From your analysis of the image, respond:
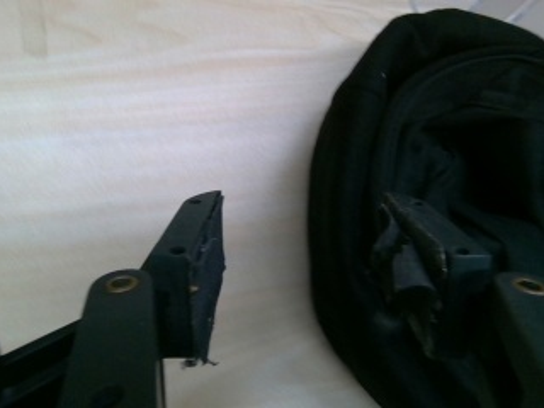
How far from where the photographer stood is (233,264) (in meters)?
0.169

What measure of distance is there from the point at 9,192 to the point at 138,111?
0.210 ft

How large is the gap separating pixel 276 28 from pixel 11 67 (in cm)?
13.2

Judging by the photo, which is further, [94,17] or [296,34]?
[296,34]

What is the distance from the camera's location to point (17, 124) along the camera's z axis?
15.7 centimetres

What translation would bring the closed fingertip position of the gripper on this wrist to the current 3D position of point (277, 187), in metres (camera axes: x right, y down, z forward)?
(-0.007, -0.016, 0.073)

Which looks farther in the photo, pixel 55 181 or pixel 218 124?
pixel 218 124

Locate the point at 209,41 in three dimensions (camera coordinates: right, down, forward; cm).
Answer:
(-3.3, -8.6, 19.4)

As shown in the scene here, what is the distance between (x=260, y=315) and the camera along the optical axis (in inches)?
6.59

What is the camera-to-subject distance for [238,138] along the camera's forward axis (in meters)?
0.187

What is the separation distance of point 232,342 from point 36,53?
157 millimetres

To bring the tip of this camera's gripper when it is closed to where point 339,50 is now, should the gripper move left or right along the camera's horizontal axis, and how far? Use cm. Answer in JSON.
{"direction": "right", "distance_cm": 3.0}

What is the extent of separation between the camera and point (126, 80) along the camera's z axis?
0.176 meters

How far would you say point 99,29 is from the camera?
0.585ft

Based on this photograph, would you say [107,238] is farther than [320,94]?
No

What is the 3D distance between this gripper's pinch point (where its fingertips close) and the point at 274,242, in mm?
66

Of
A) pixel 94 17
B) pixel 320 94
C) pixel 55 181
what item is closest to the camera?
pixel 55 181

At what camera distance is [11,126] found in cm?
15.6

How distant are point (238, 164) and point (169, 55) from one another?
66 millimetres

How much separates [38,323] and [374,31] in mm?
236

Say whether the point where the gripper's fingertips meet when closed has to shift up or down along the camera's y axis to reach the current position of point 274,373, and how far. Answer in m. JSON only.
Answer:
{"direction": "down", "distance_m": 0.067}

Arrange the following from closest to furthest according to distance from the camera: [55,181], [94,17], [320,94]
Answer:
[55,181], [94,17], [320,94]

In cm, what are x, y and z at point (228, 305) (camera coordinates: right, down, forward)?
(-1.9, 4.5, 16.5)

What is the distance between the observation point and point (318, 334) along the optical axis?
0.571 ft

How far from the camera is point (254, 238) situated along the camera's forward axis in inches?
6.93

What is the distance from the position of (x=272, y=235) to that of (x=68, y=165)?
9.6cm

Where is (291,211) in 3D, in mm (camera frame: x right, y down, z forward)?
(10, 4, 185)
